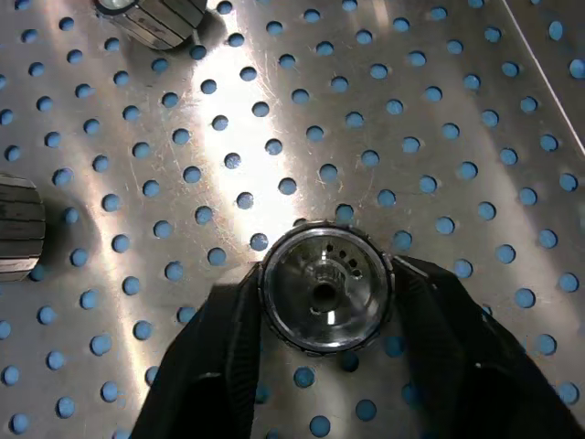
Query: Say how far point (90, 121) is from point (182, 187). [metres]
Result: That's roughly 0.048 metres.
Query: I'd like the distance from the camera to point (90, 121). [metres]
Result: Maybe 0.138 metres.
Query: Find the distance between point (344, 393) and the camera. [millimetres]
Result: About 111 millimetres.
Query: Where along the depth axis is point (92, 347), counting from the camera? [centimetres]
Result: It's about 11.9 centimetres away.
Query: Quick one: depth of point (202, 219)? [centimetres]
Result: It's about 12.7 centimetres away.
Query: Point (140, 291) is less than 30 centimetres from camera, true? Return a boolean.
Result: true
